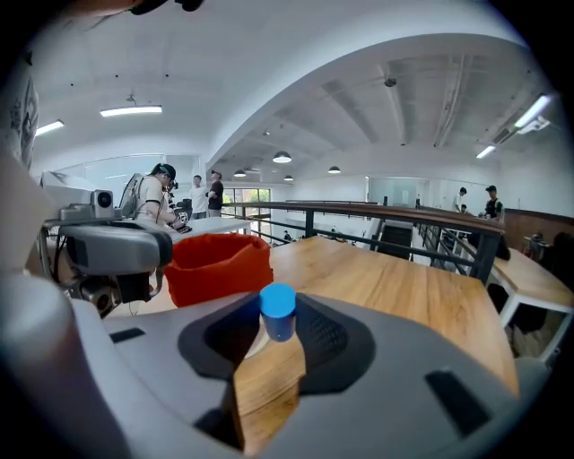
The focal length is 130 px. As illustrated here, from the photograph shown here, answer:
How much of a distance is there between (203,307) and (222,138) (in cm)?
295.4

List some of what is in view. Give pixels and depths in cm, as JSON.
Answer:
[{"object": "container", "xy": [219, 264], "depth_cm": 15.2}, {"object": "blue cylinder", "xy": [277, 312], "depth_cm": 9.9}]

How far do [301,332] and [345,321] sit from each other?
5.0 cm

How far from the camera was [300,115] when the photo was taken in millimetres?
2928

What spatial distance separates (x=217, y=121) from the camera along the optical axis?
2379 mm

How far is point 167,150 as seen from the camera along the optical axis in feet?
7.954

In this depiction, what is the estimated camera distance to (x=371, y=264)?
0.510 m

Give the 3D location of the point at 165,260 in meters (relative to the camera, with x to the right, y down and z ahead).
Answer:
(-0.077, 0.022, 0.075)

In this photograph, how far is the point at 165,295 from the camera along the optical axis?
1.088 ft

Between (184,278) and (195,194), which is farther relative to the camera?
(195,194)

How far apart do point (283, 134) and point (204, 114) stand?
241.2 cm

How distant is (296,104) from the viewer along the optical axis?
250.1 centimetres

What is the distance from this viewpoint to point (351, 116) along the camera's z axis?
2824 millimetres

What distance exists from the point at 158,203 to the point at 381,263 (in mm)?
1628

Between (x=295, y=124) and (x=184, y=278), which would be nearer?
(x=184, y=278)

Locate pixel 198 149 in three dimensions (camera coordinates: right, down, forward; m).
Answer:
(-2.059, -2.018, 2.869)

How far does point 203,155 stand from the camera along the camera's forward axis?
3018 mm

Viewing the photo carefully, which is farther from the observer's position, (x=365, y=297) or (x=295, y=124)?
(x=295, y=124)
